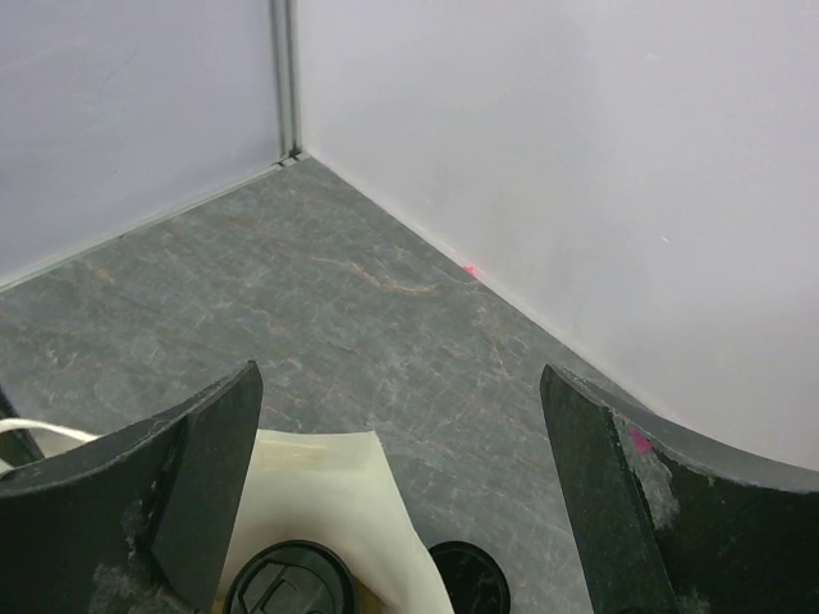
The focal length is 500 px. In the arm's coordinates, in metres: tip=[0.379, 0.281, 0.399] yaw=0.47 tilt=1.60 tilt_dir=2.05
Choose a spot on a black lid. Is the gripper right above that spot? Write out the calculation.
Black lid: pixel (294, 576)
Going straight down, the gripper lands at: (356, 588)
Offset right in the image ≈ -0.041 m
Offset up in the image ≈ 0.005 m
Image right, in the arm's axes = (cos(yaw), sin(yaw)) = (cos(0.47), sin(0.47)) = (0.892, 0.453)
Image up, in the arm's axes = (-sin(yaw), cos(yaw)) = (-0.453, 0.892)
Move = offset right × image right + offset up × image up = -0.041 × (0.892, 0.453) + 0.005 × (-0.453, 0.892) = (-0.039, -0.014) m
Target = tip + move = (0.379, 0.281) + (-0.039, -0.014) = (0.340, 0.267) m
Distance to move = √((-0.039)² + (-0.014)²) = 0.041 m
Lined up (within 0.02 m)? 0.041 ≥ 0.02, so no
